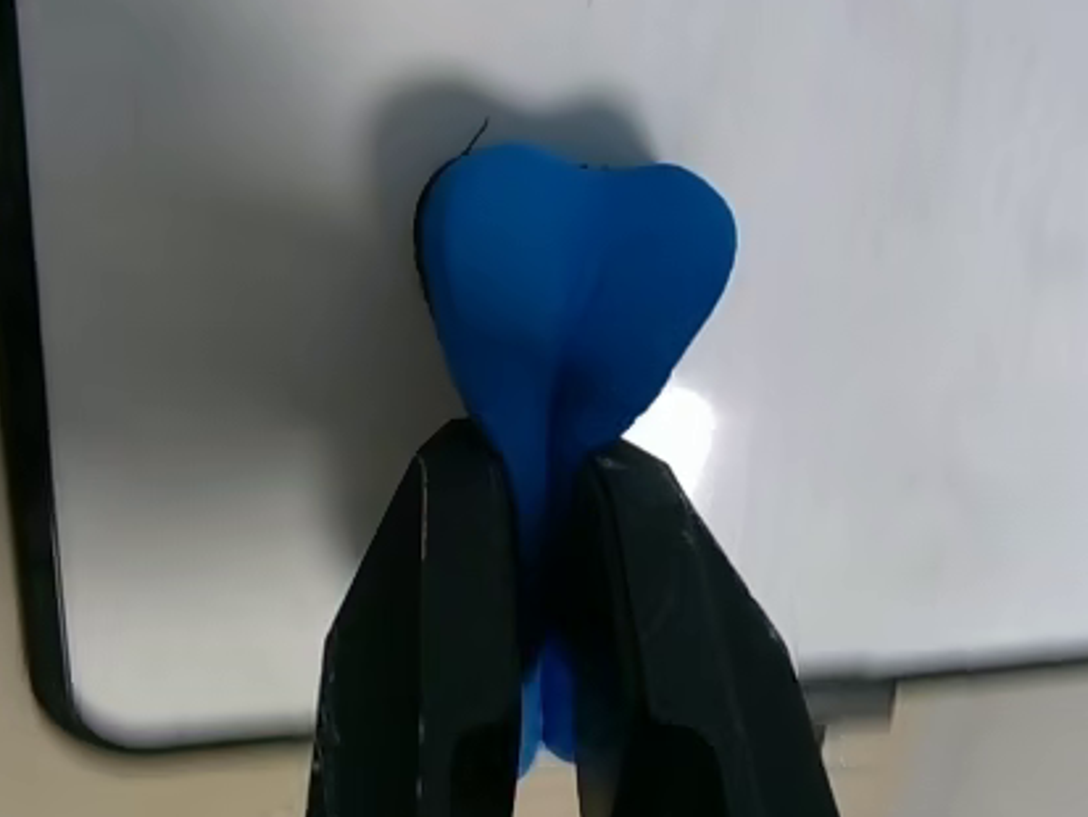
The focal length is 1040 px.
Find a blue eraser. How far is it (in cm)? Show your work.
Location: (575, 299)
Opposite edges: (421, 275), (643, 407)
Size in the image = sqrt((643 - 421)^2 + (407 - 275)^2) = 258 px
Physical size ≈ 2.8 cm
Distance from the camera = focal length * physical size / size in the image = 1040 * 2.8 / 258 = 11.3 cm
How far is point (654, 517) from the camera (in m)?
0.099
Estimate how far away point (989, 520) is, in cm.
15.3
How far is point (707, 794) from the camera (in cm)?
7.5
